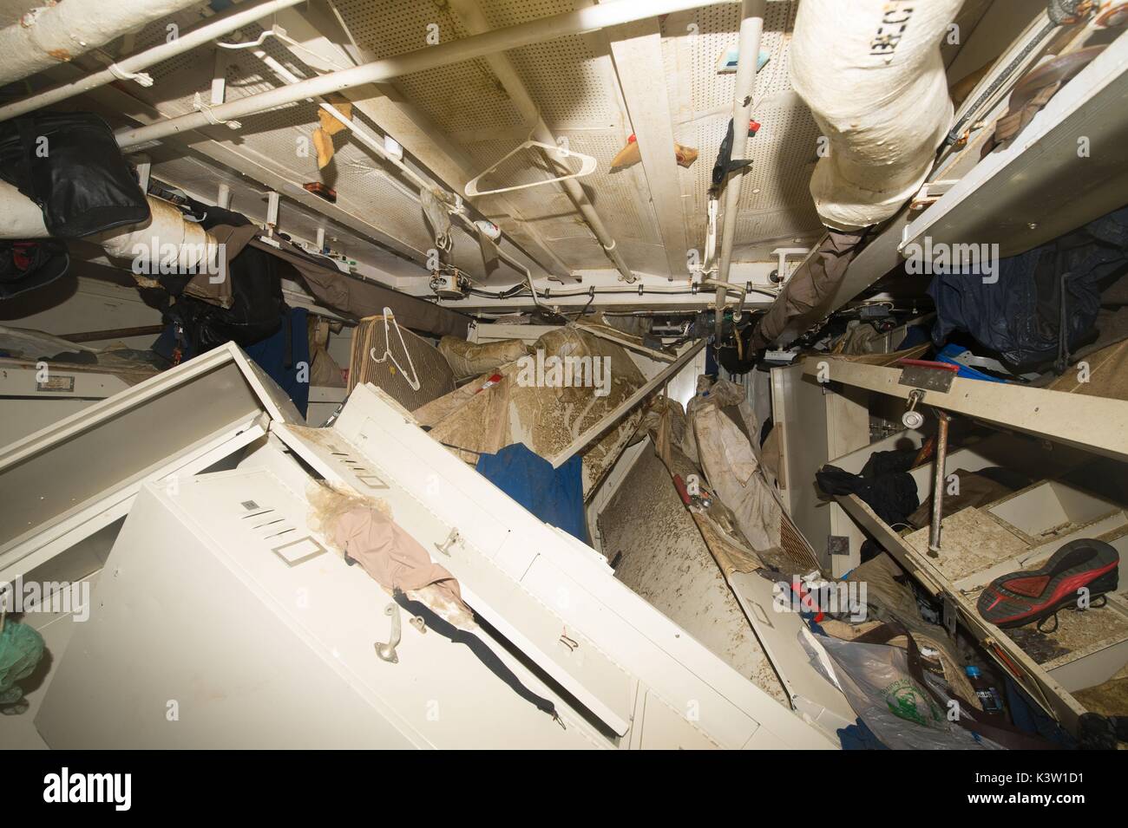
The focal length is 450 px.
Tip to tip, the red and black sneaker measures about 33.0cm.
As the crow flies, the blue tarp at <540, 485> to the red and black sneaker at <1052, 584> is 118.6cm.
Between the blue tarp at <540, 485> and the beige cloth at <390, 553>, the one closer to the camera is the beige cloth.
